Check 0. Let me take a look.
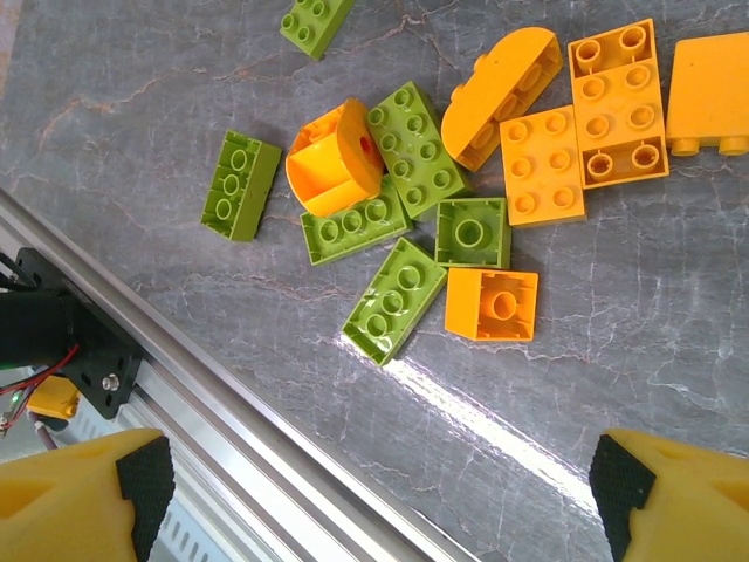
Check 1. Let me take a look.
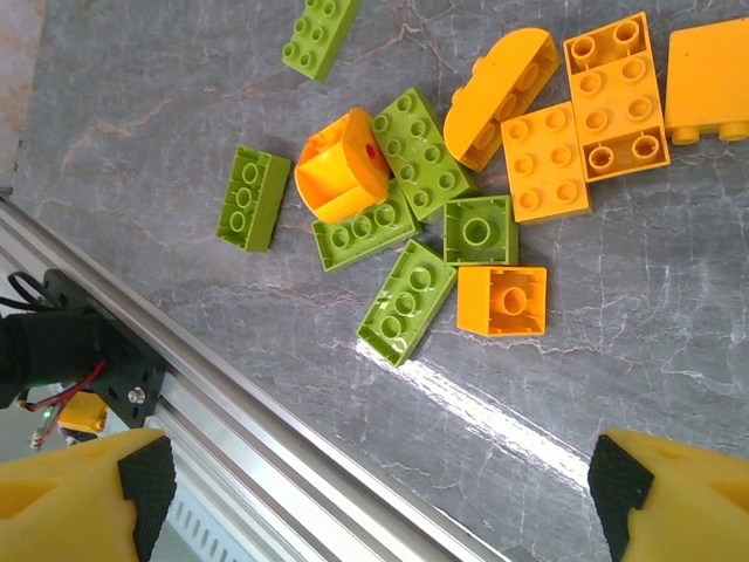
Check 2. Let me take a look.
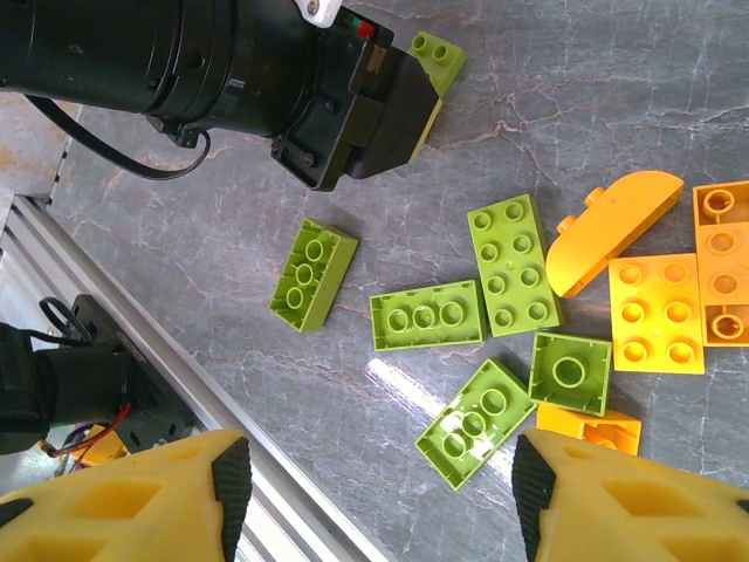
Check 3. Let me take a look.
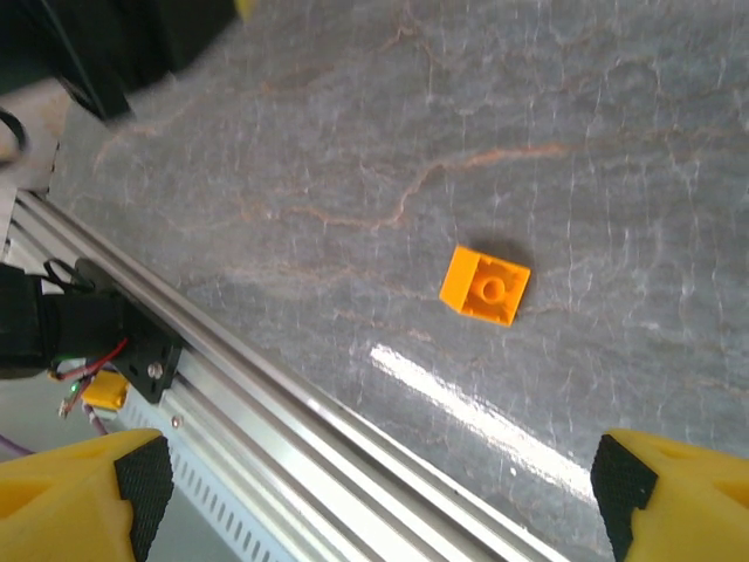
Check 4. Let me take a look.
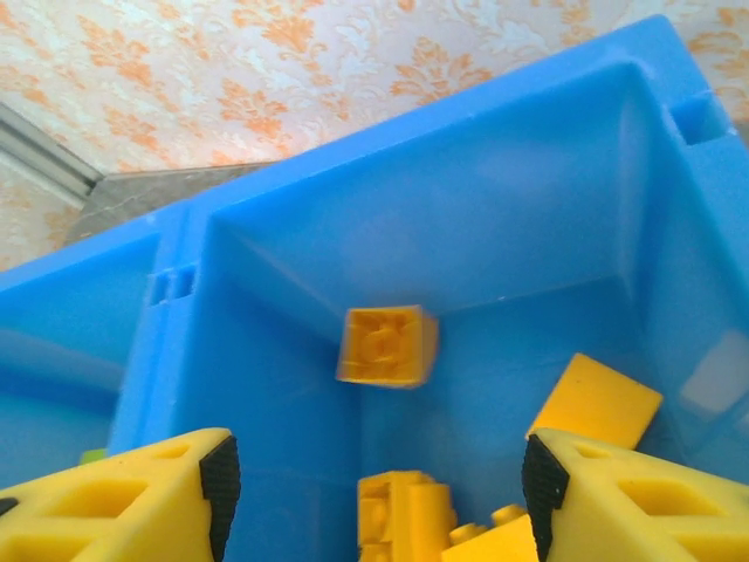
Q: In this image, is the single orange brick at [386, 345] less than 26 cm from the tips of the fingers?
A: yes
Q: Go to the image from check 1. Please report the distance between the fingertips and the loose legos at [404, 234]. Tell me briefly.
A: Measured from the fingertips, the loose legos at [404, 234] is 16.2 cm away.
